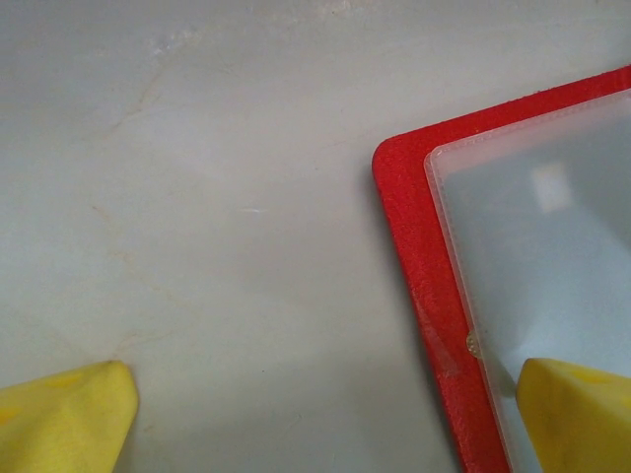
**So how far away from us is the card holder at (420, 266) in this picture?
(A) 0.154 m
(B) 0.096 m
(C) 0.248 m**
(B) 0.096 m

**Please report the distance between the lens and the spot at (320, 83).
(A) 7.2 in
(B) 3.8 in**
(B) 3.8 in

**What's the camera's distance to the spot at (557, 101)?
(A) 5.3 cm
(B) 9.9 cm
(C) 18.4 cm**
(B) 9.9 cm

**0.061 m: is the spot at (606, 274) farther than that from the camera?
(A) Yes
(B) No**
(A) Yes

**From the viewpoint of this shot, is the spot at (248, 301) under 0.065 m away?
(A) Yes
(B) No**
(B) No

